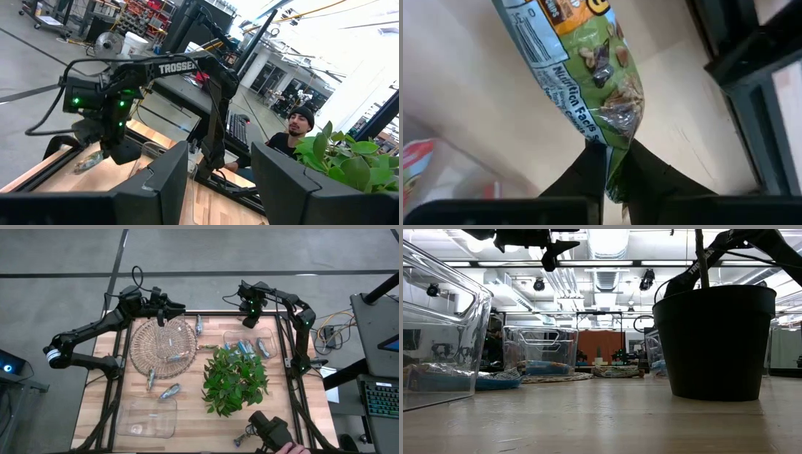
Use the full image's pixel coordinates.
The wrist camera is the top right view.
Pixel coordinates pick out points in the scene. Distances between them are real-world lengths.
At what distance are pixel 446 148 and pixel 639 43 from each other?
0.13 metres

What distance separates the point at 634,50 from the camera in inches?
4.84

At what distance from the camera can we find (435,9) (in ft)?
0.34

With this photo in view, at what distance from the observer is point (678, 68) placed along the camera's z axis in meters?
0.13

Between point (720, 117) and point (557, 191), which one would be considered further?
point (720, 117)

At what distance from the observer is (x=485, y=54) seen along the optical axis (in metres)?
0.12

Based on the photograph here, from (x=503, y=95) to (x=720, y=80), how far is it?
110mm

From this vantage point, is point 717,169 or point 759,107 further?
point 717,169

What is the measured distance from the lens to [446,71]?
0.12 meters

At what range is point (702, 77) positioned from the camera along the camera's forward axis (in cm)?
13.4

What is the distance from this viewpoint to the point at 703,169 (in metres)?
0.17

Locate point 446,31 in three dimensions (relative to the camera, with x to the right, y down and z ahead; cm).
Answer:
(-7.5, -3.9, 11.0)

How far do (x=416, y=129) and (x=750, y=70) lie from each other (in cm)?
17.6

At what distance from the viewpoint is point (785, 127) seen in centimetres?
13.8

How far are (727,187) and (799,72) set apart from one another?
0.318 ft

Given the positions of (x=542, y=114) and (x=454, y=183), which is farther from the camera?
(x=454, y=183)

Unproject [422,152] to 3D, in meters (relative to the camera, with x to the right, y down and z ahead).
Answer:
(-0.105, 0.024, 0.135)
